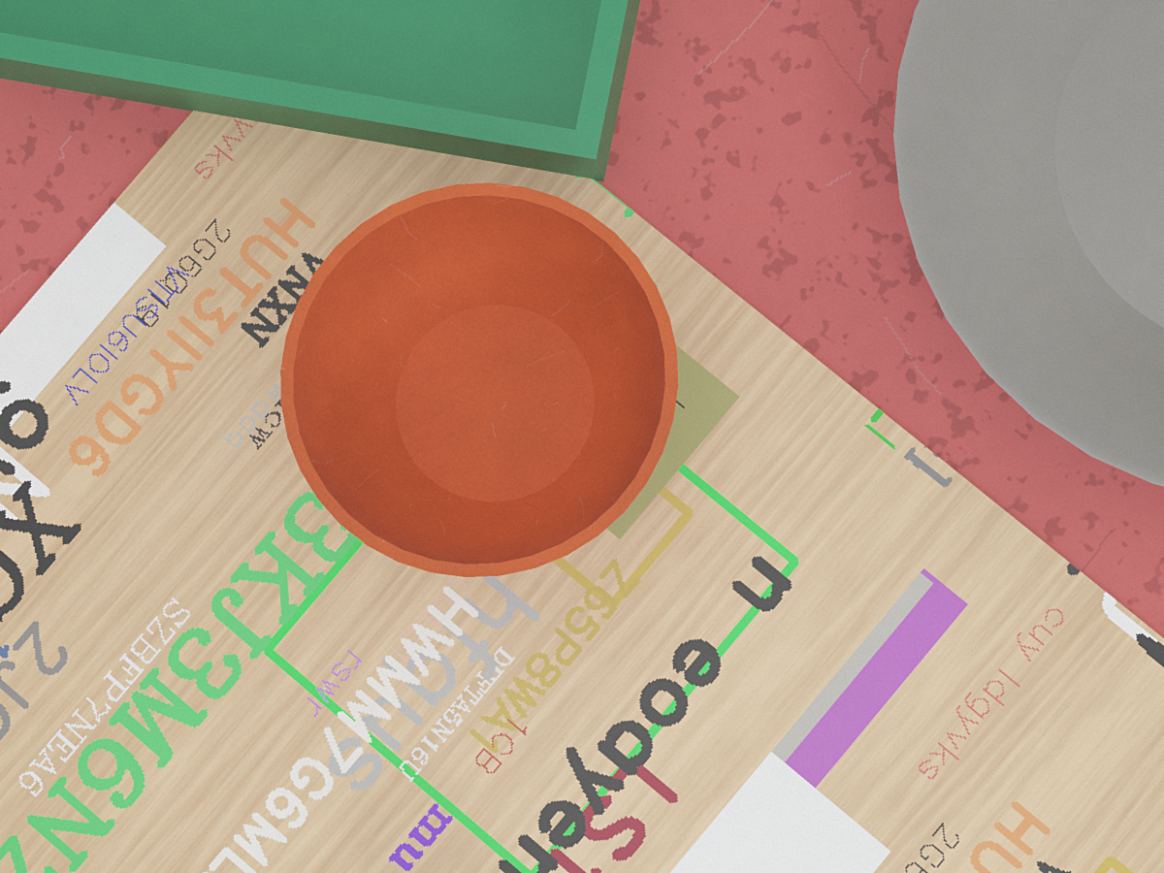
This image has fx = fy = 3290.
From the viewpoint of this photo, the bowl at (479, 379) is 0.795 m away.
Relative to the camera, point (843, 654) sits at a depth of 0.780 m.
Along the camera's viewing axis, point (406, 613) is 0.791 m out.
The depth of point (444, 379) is 0.795 m.
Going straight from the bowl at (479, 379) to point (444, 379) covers 0.008 m.
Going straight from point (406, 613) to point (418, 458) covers 0.037 m.
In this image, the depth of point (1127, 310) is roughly 0.783 m.
